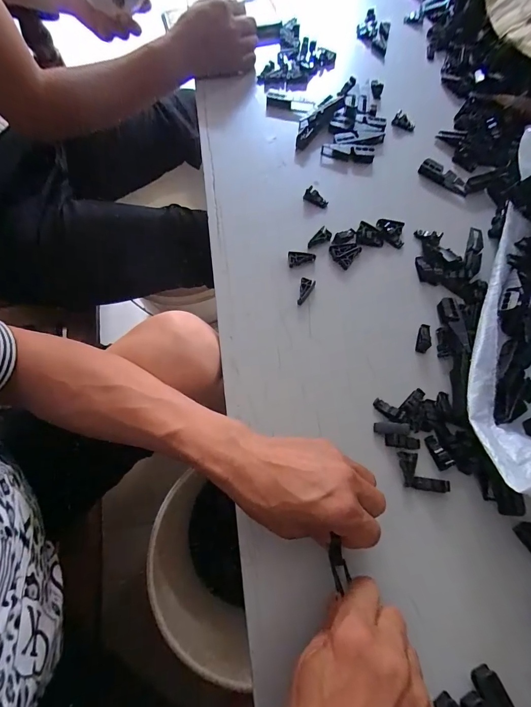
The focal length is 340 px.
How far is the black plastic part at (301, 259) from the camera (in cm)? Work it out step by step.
Opposite edges: (287, 259), (315, 259)
True span ~ 3.1 cm
Span in pixels = 315 - 287 = 28 px
Depth = focal length * true span / span in pixels = 340 * 3.1 / 28 = 37.6 cm
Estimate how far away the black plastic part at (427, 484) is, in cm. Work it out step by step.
Opposite edges: (410, 482), (450, 488)
True span ~ 3.5 cm
Span in pixels = sqrt((450 - 410)**2 + (488 - 482)**2) = 40 px
Depth = focal length * true span / span in pixels = 340 * 3.5 / 40 = 29.8 cm
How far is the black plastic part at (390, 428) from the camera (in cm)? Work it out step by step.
Opposite edges: (373, 428), (410, 428)
True span ~ 3.4 cm
Span in pixels = 410 - 373 = 37 px
Depth = focal length * true span / span in pixels = 340 * 3.4 / 37 = 31.2 cm
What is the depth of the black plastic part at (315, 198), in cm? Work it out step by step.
Opposite edges: (304, 192), (328, 203)
True span ~ 3.0 cm
Span in pixels = sqrt((328 - 304)**2 + (203 - 192)**2) = 26 px
Depth = focal length * true span / span in pixels = 340 * 3.0 / 26 = 39.2 cm
